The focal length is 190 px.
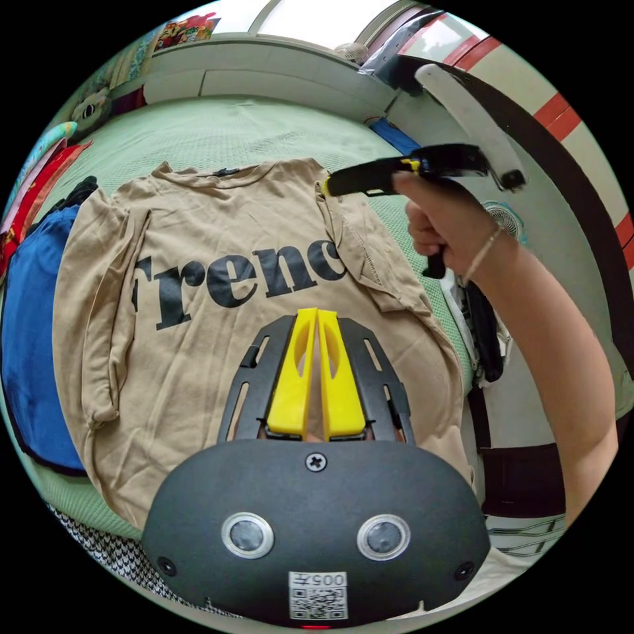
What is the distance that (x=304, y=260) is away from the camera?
251mm

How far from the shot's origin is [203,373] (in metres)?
0.164

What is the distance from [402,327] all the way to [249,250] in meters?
0.251

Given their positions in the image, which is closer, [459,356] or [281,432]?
[281,432]

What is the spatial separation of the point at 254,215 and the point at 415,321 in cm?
30.8

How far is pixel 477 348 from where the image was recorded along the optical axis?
316 mm

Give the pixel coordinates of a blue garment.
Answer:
(30,343)

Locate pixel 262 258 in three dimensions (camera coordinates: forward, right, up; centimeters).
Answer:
(22.7, -7.6, 8.2)

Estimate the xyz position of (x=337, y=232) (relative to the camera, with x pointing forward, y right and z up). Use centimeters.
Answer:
(28.4, 2.7, 14.6)

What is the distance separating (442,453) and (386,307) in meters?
0.284

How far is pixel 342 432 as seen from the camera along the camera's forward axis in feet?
0.203

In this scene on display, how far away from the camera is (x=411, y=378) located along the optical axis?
0.251 meters

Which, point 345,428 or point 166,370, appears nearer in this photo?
point 345,428

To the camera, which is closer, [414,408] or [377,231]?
[414,408]

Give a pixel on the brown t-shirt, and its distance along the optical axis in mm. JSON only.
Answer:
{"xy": [218, 277], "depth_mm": 197}

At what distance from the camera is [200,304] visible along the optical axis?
0.181 metres

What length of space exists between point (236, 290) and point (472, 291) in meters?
0.422

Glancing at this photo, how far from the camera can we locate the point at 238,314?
19.7 centimetres

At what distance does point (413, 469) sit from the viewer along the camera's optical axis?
0.042 meters
